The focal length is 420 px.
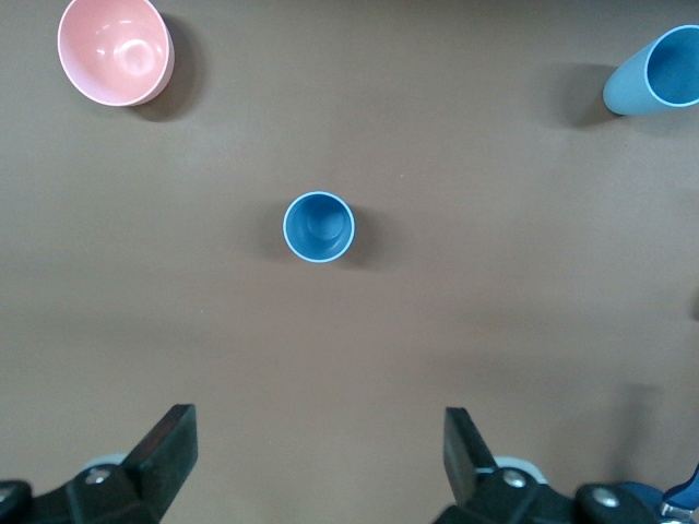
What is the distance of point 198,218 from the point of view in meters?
0.581

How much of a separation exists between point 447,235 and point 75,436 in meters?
0.635

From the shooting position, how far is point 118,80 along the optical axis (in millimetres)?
543

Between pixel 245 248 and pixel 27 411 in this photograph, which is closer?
pixel 245 248

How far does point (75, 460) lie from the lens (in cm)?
65.1

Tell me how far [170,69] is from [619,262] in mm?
636

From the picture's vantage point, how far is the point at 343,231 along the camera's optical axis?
550 mm

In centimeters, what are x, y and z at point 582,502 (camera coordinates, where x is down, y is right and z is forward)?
(5.4, 5.2, 9.5)

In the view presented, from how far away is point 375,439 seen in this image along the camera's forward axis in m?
0.619

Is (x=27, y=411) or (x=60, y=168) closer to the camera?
(x=60, y=168)

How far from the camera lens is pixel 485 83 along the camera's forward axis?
53.4cm

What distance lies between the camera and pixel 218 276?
0.593m

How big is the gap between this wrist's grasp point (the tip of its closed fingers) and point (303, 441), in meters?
0.509

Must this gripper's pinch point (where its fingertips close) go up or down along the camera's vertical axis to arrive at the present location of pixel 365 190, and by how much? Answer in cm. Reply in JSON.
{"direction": "up", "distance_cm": 15.7}

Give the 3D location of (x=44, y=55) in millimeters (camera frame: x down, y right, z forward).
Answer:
(-277, -409, 556)

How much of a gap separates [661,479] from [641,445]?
0.061 m

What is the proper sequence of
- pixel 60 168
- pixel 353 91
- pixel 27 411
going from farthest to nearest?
pixel 27 411 > pixel 60 168 > pixel 353 91

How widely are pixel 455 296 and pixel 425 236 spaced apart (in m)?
0.093

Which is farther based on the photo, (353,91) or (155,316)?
(155,316)

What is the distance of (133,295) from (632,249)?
2.268ft

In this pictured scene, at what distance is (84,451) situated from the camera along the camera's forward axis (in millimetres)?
648

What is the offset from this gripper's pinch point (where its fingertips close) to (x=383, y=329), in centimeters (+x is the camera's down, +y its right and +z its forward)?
(3.2, 5.5, 42.9)

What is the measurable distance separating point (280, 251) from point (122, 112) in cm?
28.1

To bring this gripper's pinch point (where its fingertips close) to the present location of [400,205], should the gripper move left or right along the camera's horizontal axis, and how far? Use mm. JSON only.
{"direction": "right", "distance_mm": 75}

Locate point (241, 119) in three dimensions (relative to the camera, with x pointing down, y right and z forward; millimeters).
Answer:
(-191, -146, 557)

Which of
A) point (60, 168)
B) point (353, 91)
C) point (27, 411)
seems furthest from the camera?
point (27, 411)

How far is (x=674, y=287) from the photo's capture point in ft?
1.845
